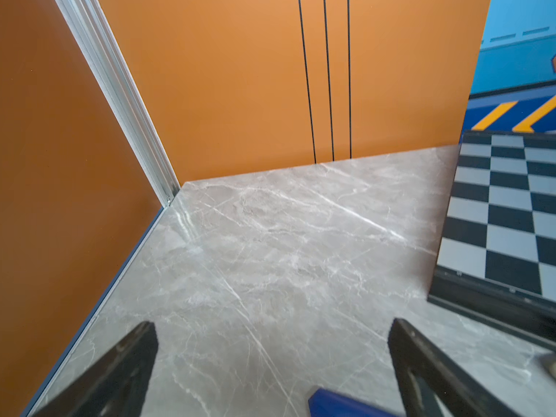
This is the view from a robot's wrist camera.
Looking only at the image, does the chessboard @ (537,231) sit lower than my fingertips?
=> No.
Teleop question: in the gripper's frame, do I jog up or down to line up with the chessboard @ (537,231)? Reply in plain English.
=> It's down.
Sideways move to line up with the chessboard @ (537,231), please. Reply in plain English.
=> 26.0 cm to the right, roughly.
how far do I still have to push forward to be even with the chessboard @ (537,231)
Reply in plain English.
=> 13.8 cm ahead.
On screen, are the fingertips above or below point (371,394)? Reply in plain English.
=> In the camera image, the fingertips are above point (371,394).
